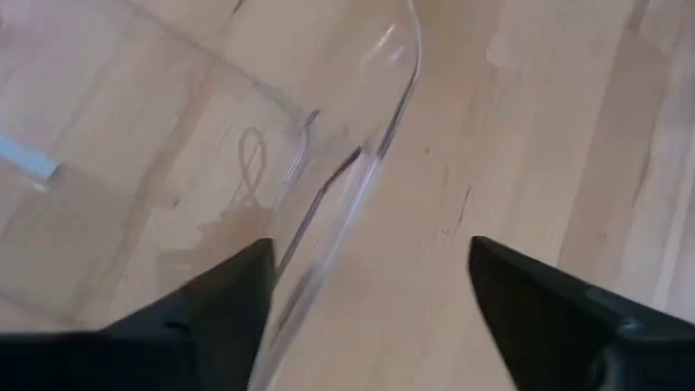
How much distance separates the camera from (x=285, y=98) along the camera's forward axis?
0.20 meters

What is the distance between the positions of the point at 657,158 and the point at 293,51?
264 millimetres

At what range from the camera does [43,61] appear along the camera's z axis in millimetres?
173

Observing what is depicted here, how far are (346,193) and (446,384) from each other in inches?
4.79

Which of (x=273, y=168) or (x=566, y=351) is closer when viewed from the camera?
(x=566, y=351)

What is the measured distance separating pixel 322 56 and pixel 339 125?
0.133 ft

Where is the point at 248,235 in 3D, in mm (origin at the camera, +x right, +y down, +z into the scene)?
(-51, 20, 189)

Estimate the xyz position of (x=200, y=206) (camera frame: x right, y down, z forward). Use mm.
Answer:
(-74, 6, 184)

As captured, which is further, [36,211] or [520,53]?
[520,53]

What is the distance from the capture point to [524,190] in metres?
0.23

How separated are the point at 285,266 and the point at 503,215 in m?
0.14

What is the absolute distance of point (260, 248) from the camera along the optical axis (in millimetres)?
99

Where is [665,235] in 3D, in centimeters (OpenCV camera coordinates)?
(22.2, 2.8, 26.1)

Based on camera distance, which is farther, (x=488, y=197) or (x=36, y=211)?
(x=488, y=197)

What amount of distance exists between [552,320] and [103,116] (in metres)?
0.20

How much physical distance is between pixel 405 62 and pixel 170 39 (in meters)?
0.13

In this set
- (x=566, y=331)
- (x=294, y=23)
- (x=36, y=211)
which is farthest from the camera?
(x=294, y=23)

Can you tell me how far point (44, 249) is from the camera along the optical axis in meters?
0.17

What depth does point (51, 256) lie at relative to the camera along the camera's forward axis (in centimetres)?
16.5

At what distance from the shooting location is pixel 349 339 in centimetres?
19.7

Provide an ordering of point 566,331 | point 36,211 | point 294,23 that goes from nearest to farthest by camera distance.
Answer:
point 566,331, point 36,211, point 294,23

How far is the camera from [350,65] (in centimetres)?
21.3

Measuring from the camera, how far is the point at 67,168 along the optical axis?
0.17m
